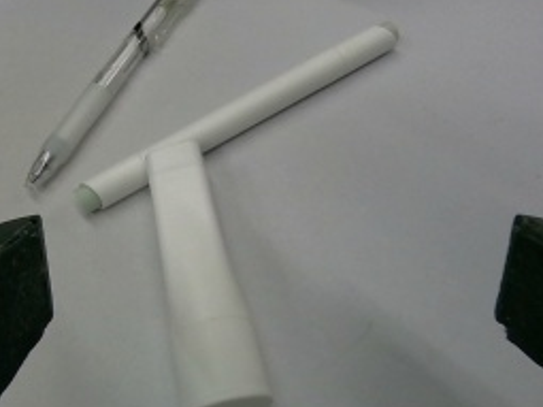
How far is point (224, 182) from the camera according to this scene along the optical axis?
17.3cm

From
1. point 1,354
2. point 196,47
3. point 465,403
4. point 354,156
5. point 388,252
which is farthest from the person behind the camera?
point 196,47

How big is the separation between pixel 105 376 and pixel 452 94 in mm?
162

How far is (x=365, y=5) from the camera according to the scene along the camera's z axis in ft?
0.727

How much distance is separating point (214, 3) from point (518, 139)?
0.155 meters

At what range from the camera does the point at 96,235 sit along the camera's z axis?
0.165m

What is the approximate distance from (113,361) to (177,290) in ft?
0.115

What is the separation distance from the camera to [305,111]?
189 millimetres

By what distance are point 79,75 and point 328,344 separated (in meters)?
0.168

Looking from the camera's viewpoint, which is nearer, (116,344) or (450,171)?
(116,344)

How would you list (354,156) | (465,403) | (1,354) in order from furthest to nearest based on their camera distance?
(354,156) > (465,403) > (1,354)

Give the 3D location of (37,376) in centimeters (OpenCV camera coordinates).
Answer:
(-7.3, 5.4, 13.9)

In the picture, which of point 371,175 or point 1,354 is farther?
point 371,175

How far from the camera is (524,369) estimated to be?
13.2 cm

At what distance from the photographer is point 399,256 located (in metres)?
0.152

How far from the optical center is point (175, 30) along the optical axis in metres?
0.226

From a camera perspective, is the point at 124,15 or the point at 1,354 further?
the point at 124,15

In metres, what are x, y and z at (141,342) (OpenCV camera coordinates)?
(-0.041, 0.044, 0.143)

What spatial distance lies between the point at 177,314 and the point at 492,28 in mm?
178

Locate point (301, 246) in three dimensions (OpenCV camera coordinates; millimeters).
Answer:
(10, 14, 157)

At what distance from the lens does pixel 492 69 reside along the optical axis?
0.192m

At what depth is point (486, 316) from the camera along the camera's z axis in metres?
0.140
